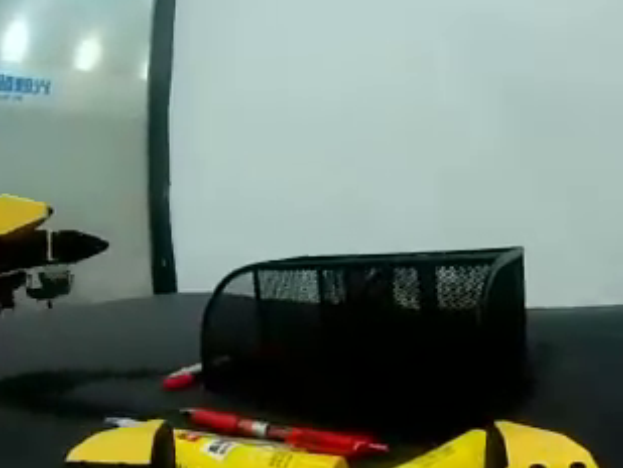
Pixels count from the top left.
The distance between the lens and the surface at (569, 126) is 47 centimeters.
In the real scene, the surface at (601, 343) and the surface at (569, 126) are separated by 30 centimeters, point to point.
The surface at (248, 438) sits 23 centimeters from the camera.
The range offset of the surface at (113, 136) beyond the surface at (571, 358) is 71 centimeters.
